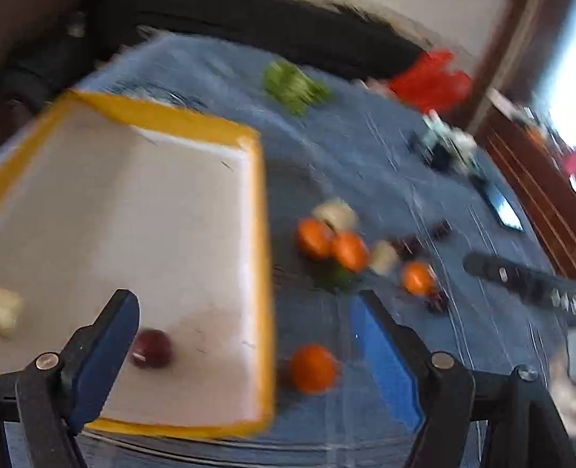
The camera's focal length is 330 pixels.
Prompt: Camera-to-yellow-rimmed white tray located at (x=257, y=220) range? It may not be in the frame, in which case answer "skip".
Response: 10.9 inches

Prompt: What's the range from the camera to the dark red fruit located at (x=152, y=350)? It may not be in the frame, in which case answer "skip".
Response: 7.1 inches

Prompt: Locate the phone with one point. It may not be in the frame, in which case answer "skip".
Response: (x=503, y=207)

